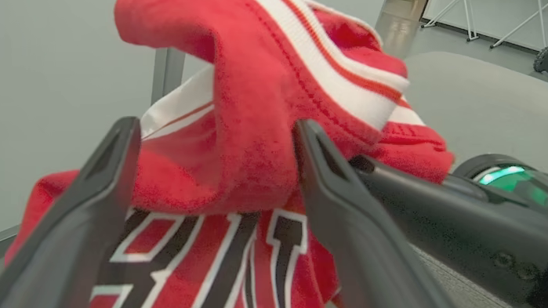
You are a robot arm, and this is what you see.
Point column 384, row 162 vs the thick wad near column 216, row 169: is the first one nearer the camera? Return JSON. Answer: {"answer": false}
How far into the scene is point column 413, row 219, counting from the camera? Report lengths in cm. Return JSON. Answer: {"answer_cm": 12.3}
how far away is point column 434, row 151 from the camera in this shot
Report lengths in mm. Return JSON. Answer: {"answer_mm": 141}
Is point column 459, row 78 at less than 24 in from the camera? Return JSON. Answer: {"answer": false}
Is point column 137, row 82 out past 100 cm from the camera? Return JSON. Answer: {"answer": false}
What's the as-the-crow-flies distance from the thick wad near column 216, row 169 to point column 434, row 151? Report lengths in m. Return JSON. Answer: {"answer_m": 0.078}
